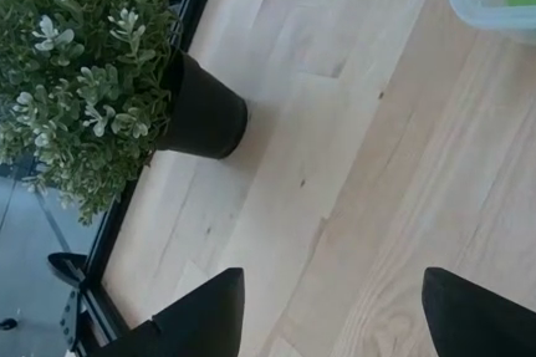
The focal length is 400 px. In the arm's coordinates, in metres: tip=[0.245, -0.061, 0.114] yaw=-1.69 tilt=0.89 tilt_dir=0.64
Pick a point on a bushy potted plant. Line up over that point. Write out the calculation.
Bushy potted plant: at (64, 61)
Spot straight below the gripper: (484, 305)
Offset right in the image ≈ -0.174 m
Offset up in the image ≈ 0.139 m
Image right, in the arm's axes = (cos(yaw), sin(yaw)) = (cos(-1.69), sin(-1.69)) = (-0.119, -0.993)
Image up, in the arm's axes = (-sin(yaw), cos(yaw)) = (0.993, -0.119)
Move = offset right × image right + offset up × image up = -0.174 × (-0.119, -0.993) + 0.139 × (0.993, -0.119) = (0.159, 0.156) m
Target = tip + move = (0.245, -0.061) + (0.159, 0.156) = (0.404, 0.095) m
Distance to move = √(0.159² + 0.156²) = 0.223 m
Lined up before the move (within 0.02 m)? 0.223 ≥ 0.02, so no
